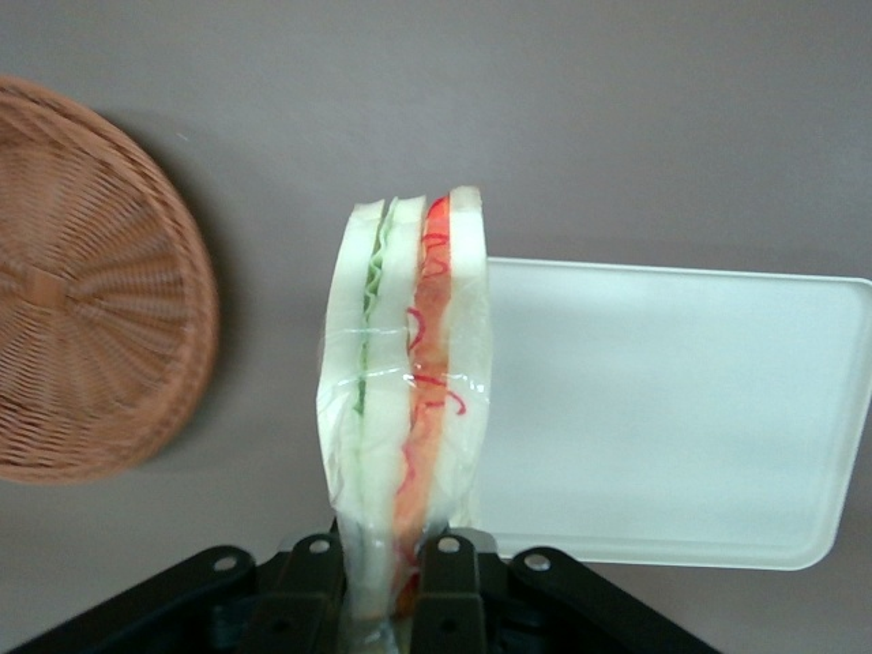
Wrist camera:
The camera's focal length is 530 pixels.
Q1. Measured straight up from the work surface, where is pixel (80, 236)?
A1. about 15 mm

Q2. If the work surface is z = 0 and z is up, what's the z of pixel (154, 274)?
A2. about 16 mm

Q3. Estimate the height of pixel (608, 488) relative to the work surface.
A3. about 0 mm

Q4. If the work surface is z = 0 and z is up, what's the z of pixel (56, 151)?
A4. about 16 mm

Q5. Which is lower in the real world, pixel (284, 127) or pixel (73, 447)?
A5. pixel (284, 127)

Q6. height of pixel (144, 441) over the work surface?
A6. about 52 mm

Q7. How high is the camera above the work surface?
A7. about 421 mm

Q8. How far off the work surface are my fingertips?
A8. about 274 mm

